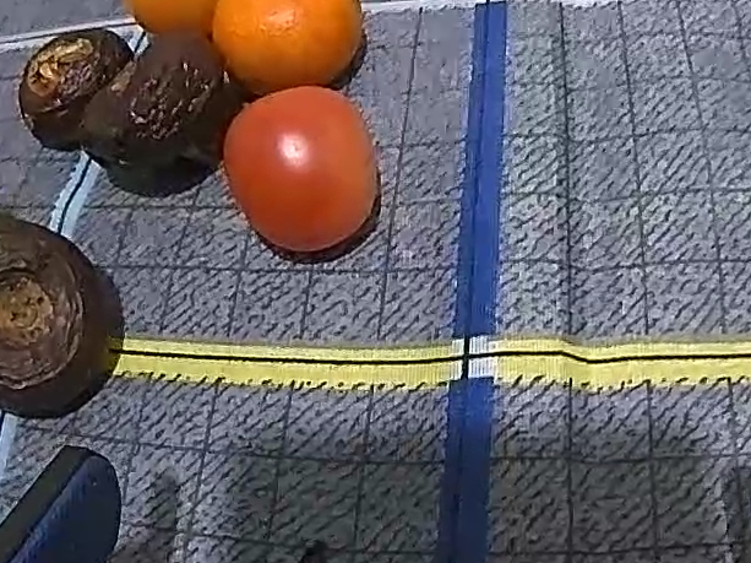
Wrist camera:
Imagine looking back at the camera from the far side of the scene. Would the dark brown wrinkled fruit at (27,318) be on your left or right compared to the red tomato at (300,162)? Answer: Right
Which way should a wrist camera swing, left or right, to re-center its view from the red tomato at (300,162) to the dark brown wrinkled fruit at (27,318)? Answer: Left
